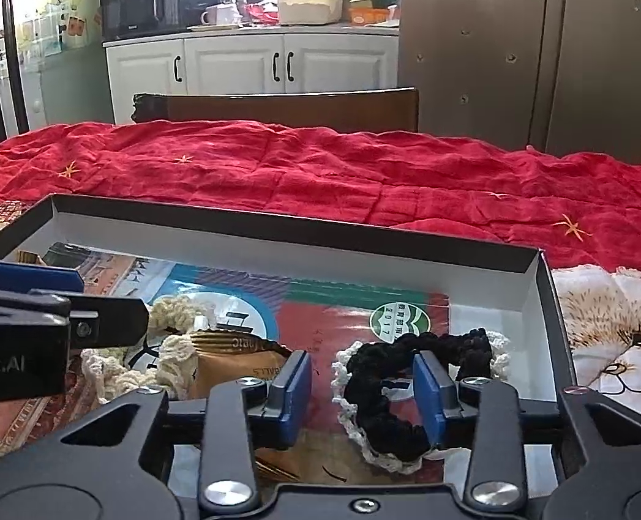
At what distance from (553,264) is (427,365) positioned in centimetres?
18.6

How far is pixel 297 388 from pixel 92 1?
234.6cm

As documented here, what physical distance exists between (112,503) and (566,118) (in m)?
1.33

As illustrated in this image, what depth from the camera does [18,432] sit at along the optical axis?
0.16 m

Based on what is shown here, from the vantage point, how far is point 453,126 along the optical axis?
1.21 meters

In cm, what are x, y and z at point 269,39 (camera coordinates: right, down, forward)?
(-20.6, -82.8, 157.6)

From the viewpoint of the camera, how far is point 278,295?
0.24 m

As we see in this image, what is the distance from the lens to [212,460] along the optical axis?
0.213ft

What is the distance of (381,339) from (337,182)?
0.18 m

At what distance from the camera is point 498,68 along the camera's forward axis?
3.575 feet

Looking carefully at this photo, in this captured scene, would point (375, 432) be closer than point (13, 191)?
Yes

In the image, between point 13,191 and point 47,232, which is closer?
point 47,232

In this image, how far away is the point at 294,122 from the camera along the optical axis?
67.0 centimetres

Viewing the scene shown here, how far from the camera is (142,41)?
1703 millimetres

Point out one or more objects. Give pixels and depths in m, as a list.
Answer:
- box wall [292, 232]: 0.246 m

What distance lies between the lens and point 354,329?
216mm

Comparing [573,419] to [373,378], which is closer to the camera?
[573,419]

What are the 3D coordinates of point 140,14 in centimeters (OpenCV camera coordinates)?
(-80.8, -105.1, 167.0)
